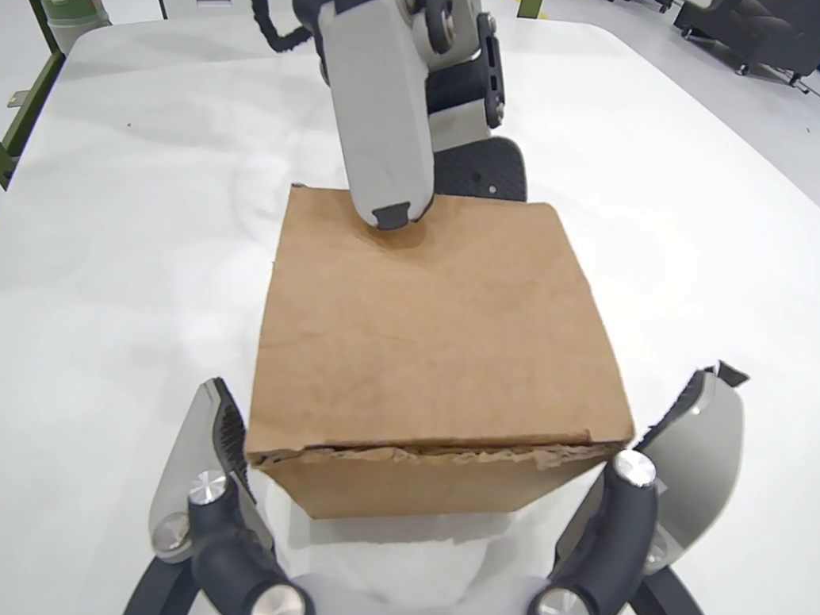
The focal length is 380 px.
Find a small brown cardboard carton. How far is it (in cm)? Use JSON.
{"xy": [437, 366], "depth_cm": 8.4}
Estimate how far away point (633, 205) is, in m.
0.267
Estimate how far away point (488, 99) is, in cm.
12.8
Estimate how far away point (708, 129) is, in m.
0.344
